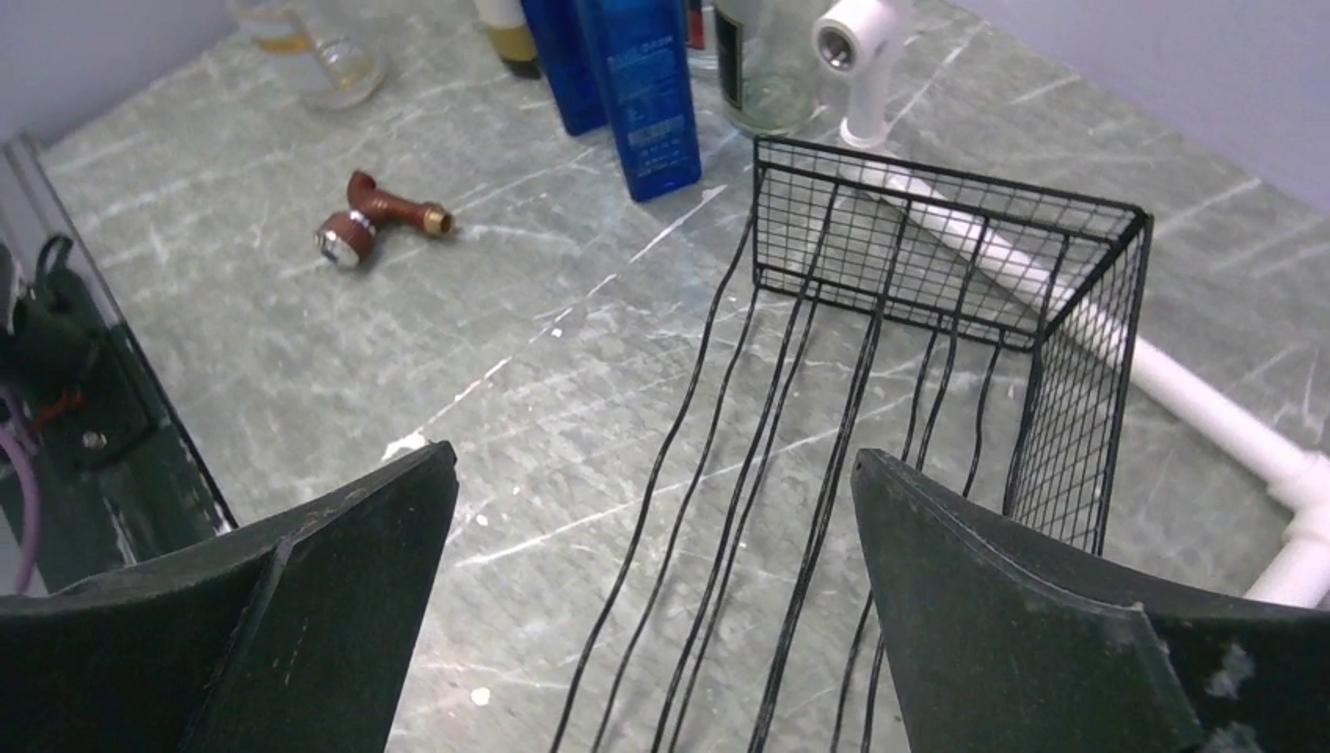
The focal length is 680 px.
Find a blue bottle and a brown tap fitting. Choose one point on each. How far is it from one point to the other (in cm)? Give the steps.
Blue bottle: at (643, 93), depth: about 44.5 cm
Brown tap fitting: at (348, 231), depth: about 52.1 cm
Gap across the image: about 24.2 cm
Depth gap = 52.1 - 44.5 = 7.6 cm
Straight-line distance = sqrt(gap across the image^2 + depth gap^2) = sqrt(24.2^2 + 7.6^2) = 25.4 cm
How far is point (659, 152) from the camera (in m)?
0.49
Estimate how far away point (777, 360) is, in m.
0.47
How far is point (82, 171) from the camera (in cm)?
62.9
